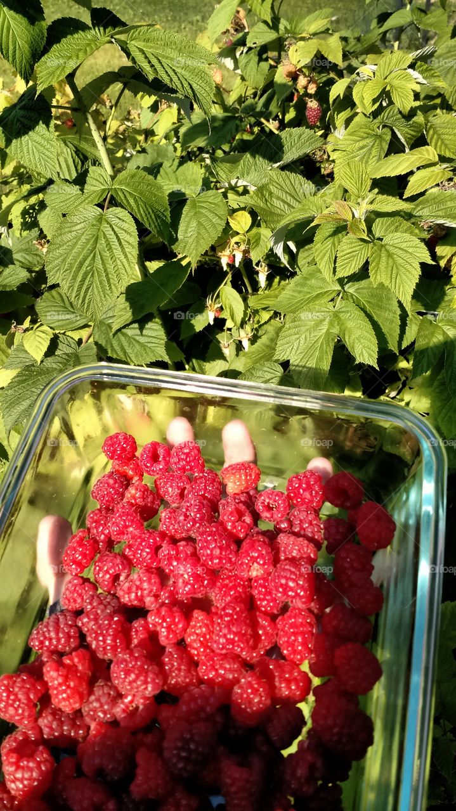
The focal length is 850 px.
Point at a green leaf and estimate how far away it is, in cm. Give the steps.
Pixel: (93, 257)
Edges: (78, 309), (109, 208)
Apparent span = sqrt((109 - 78)^2 + (309 - 208)^2) = 106 px
True span ≈ 7.5 cm
Depth = focal length * true span / apparent span = 850 * 7.5 / 106 = 60.1 cm
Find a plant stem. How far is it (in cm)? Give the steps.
Pixel: (92, 127)
Edges: (70, 75), (113, 176)
Apparent span = sqrt((113 - 70)^2 + (176 - 75)^2) = 110 px
True span ≈ 8.5 cm
Depth = focal length * true span / apparent span = 850 * 8.5 / 110 = 65.7 cm
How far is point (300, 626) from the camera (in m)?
0.49
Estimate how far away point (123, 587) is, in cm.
52.0
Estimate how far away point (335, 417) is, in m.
0.55
